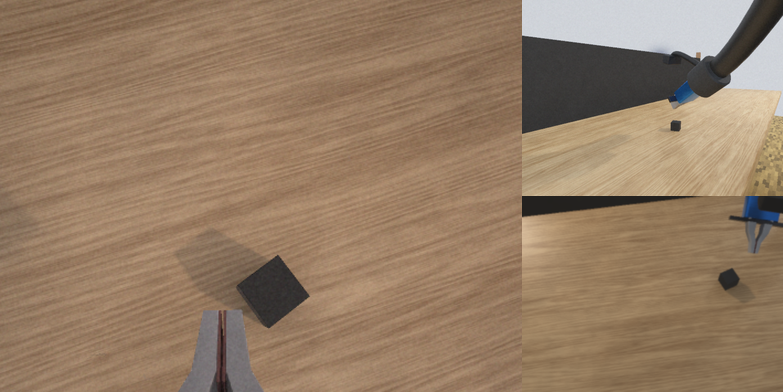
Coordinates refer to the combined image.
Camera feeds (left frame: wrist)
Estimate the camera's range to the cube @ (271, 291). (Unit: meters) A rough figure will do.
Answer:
0.16 m.
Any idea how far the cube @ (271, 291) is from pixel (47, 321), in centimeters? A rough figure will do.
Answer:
12 cm.
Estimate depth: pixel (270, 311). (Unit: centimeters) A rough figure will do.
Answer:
16 cm.
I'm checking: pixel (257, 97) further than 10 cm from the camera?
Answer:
Yes.
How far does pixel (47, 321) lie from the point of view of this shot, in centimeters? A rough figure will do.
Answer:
17 cm.
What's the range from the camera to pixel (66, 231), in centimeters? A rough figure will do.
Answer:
19 cm.
